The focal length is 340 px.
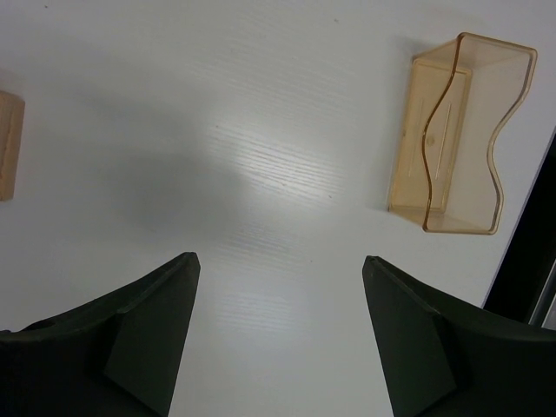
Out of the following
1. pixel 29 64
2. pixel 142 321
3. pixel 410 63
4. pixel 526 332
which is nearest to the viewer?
pixel 526 332

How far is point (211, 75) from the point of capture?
0.914 feet

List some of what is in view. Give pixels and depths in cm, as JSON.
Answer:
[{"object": "translucent tan plastic tray", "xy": [460, 134], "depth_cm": 35.1}]

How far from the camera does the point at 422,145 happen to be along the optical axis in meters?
0.337

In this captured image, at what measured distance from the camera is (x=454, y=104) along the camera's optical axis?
0.342 meters

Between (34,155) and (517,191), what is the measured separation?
473mm

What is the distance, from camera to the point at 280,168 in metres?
0.309

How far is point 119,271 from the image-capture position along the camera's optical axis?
29.1 cm

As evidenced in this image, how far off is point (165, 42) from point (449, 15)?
0.261 metres

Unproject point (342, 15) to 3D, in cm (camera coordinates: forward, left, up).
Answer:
(29.5, -5.1, 17.2)

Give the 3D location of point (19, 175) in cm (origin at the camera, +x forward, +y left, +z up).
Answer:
(25.8, 20.2, 2.9)

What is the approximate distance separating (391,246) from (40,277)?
0.322m

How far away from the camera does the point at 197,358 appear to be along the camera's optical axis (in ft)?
1.072

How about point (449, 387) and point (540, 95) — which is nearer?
point (449, 387)

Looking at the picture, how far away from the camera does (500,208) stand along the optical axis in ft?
1.033

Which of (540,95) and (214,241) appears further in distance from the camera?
(540,95)

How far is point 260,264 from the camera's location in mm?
323

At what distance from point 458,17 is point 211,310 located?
1.194 ft
